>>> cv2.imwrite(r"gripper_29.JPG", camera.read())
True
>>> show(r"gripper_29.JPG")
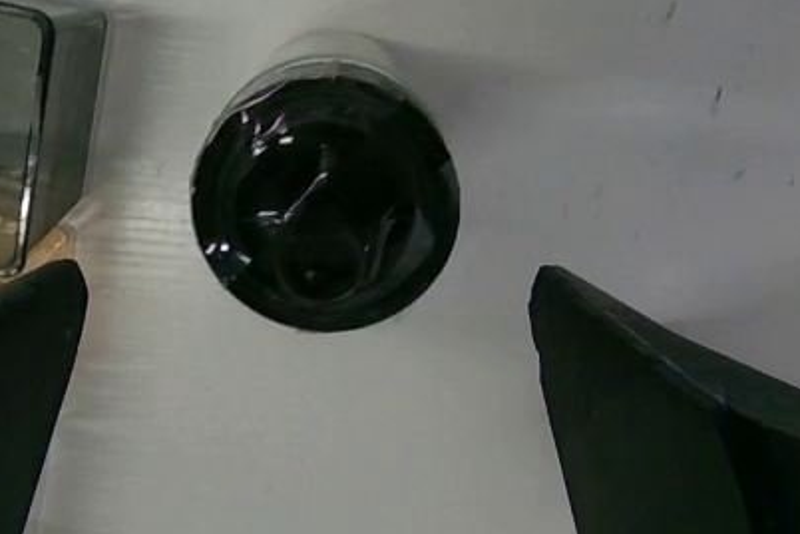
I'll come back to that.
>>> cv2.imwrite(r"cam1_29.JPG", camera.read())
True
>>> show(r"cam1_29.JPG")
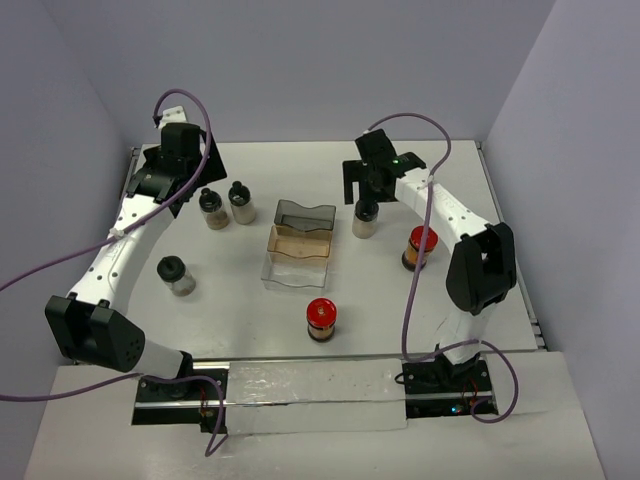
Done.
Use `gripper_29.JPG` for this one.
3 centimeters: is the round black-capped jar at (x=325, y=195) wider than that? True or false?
True.

